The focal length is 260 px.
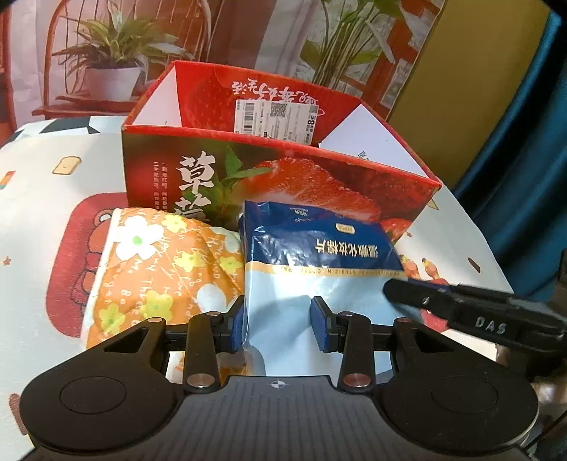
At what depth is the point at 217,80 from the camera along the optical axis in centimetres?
31.3

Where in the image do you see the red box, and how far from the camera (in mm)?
(276, 167), 192 mm

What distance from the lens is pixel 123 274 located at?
0.144 meters

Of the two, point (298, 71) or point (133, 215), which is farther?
point (298, 71)

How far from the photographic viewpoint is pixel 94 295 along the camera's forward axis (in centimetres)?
13.3

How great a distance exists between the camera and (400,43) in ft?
1.521

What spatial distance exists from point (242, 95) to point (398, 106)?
487 millimetres

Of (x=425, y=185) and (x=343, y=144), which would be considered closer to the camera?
(x=425, y=185)

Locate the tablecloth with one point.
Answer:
(43,213)

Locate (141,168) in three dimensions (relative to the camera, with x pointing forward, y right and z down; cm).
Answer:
(17.0, -10.1, -4.8)

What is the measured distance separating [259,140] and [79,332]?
0.679ft

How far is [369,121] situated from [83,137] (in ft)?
1.458

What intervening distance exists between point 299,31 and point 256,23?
0.311 feet

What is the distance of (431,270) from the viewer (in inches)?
13.11

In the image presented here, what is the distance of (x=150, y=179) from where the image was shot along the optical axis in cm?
17.9

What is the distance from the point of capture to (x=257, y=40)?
1.454 feet

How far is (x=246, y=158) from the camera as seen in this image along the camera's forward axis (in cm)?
18.2

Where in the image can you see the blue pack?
(319, 255)

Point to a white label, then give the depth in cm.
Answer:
(276,117), 37.1 cm

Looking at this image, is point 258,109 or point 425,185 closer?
point 425,185

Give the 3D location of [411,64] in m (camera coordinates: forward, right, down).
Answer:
(0.508, 0.332, -0.434)
